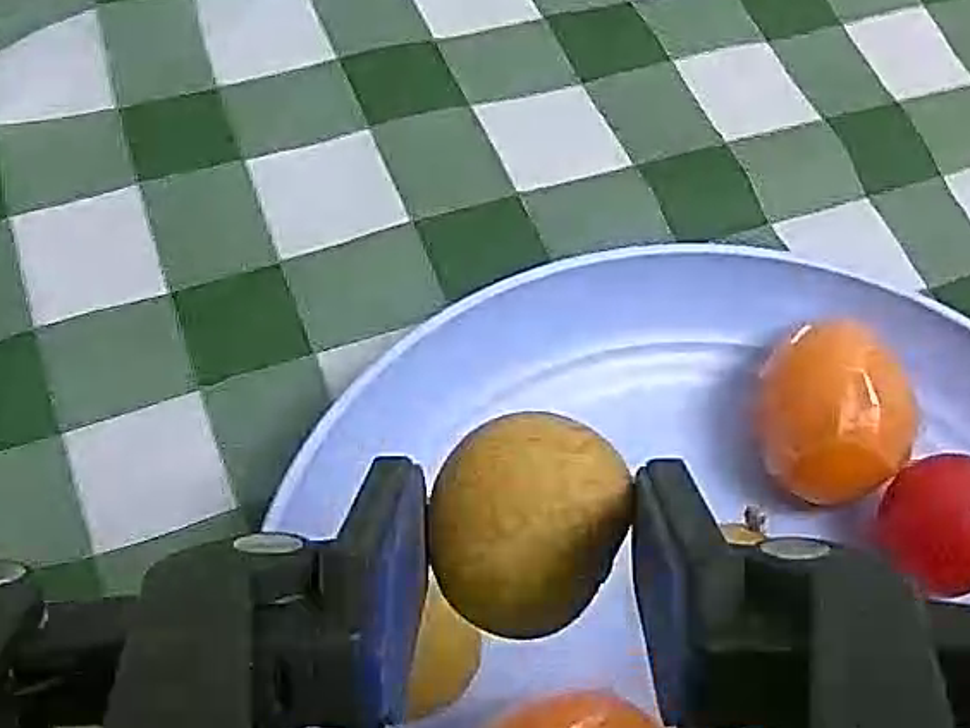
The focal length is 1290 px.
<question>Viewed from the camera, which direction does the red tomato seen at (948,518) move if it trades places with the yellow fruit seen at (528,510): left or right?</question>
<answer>left</answer>
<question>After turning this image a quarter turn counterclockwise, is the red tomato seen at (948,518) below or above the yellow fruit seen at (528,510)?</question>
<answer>above</answer>
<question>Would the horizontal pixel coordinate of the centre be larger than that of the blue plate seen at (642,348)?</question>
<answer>no</answer>
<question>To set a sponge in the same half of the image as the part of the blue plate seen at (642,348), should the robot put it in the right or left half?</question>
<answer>right</answer>
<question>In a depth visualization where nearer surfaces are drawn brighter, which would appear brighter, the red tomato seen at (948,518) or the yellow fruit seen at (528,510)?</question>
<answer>the yellow fruit</answer>
